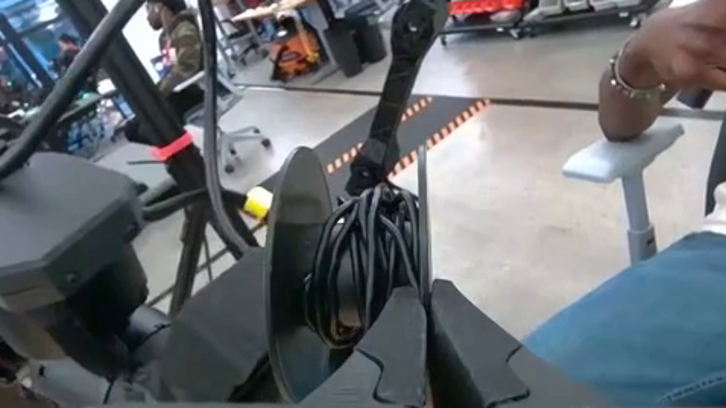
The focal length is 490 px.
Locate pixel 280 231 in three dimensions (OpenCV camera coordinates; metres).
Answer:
(-0.022, 0.007, 0.131)

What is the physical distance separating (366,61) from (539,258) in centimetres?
350.0

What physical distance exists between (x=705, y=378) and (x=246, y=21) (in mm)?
5857

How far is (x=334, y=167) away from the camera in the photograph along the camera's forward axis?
3124mm

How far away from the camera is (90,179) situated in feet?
0.64

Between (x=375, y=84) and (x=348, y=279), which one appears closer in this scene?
(x=348, y=279)

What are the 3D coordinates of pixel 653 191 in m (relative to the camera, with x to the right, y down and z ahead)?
(1.073, -0.045, 1.768)

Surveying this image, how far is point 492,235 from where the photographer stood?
6.393 feet

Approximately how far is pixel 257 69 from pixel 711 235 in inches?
221.87

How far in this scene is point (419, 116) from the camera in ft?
10.52

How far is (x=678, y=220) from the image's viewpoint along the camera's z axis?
1601 mm

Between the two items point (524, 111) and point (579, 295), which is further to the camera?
point (524, 111)

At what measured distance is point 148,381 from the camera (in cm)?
20.1

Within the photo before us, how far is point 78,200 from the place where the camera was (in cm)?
18.5

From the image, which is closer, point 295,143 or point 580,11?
point 580,11

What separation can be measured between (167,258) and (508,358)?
3267 millimetres

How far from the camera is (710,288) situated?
2.028ft

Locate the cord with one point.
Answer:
(366, 255)
